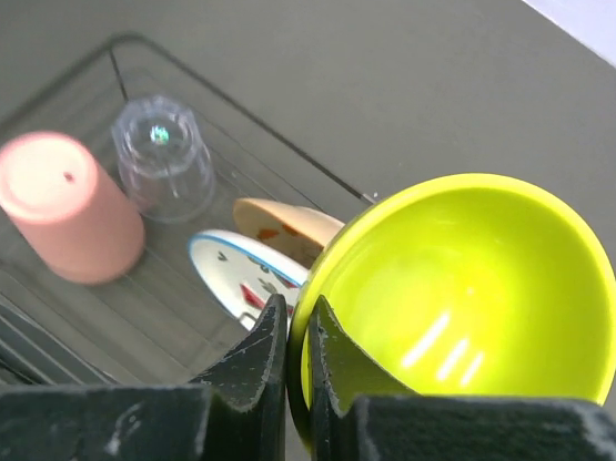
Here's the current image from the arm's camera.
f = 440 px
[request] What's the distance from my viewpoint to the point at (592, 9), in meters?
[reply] approx. 0.592 meters
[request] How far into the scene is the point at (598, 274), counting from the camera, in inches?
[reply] approx. 5.5 inches
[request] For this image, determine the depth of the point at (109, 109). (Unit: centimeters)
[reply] approx. 45.3 centimeters
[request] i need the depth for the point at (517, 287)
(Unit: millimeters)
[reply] approx. 168 millimeters
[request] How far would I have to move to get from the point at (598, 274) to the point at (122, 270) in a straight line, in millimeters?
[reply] approx. 358 millimeters
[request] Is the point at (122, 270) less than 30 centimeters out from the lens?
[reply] nope
